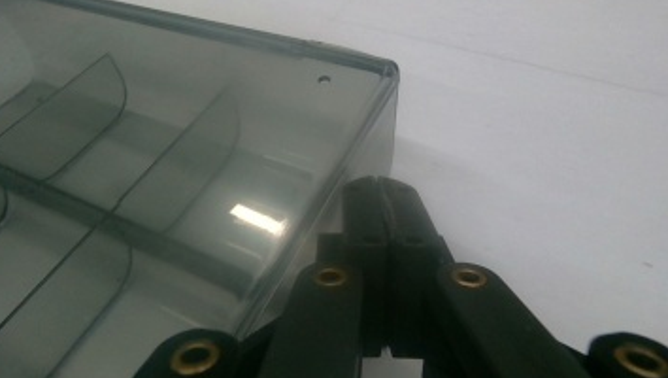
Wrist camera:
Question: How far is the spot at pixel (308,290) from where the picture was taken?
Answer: 6.9 cm

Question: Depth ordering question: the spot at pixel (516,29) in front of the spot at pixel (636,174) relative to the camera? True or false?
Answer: false

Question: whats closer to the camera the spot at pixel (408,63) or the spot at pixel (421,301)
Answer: the spot at pixel (421,301)

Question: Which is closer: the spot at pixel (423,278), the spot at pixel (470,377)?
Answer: the spot at pixel (470,377)

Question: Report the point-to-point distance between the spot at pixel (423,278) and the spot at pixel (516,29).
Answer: 17.9 cm

